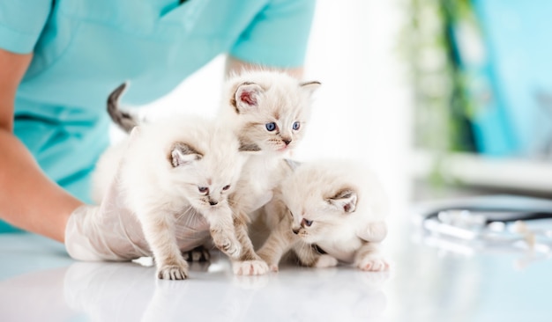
I'm curious how wide the white latex glove located at [122, 230] is. Report lengths in cm.
=> 8.7 cm
how far away is the white latex glove located at [122, 230] from the camera in this shot
Report lengths in cm.
=> 103.7 cm
Could you tell me the width of the fluffy kitten located at [267, 134] in cm?
=> 8.4 cm
